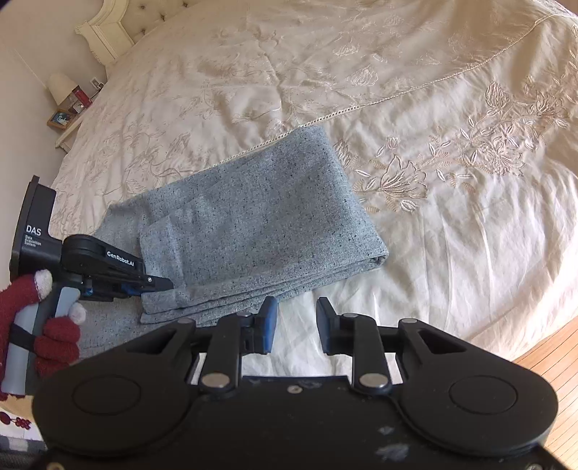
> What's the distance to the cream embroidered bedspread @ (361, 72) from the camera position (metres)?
0.381 metres
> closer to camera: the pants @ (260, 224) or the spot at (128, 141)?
The pants @ (260, 224)
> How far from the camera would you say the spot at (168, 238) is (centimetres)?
32.3 centimetres
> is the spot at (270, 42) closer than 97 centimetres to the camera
Yes
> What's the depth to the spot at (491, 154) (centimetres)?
24.5 centimetres
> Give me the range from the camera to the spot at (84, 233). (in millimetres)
410 millimetres
